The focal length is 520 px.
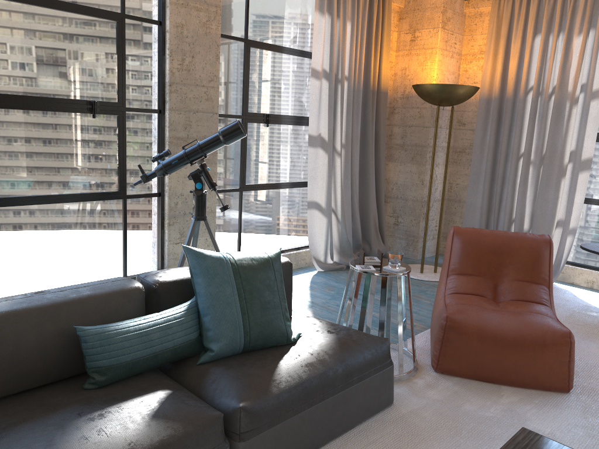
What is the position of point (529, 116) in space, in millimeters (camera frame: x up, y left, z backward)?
(1050, -2233, -5046)

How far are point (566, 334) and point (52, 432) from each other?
2551mm

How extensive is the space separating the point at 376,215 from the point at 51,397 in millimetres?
4003

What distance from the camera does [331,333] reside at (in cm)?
256

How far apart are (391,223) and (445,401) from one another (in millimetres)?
3366

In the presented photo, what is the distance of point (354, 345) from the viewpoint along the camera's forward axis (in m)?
2.49

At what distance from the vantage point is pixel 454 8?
5439mm

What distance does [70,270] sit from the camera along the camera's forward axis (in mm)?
3581

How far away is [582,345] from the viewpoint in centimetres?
357

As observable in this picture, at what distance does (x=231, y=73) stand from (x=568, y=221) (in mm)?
3374

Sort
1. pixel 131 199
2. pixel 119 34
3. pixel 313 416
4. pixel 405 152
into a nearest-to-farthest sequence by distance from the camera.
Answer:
1. pixel 313 416
2. pixel 119 34
3. pixel 131 199
4. pixel 405 152

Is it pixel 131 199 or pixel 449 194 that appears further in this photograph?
pixel 449 194

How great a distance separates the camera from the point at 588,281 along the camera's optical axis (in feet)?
16.5

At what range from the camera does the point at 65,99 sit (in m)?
3.36

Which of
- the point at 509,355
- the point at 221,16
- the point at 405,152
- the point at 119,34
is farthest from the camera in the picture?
the point at 405,152

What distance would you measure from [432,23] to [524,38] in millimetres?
911

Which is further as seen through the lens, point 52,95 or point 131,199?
point 131,199

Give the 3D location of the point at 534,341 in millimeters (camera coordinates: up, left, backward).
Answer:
(-649, -1299, -2869)

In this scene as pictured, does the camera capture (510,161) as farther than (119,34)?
Yes

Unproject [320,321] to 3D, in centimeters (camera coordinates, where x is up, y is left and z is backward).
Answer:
(-51, -11, -273)

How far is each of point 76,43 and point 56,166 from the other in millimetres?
809

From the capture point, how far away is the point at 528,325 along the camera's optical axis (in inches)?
116

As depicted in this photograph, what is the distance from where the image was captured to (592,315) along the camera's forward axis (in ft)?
13.8
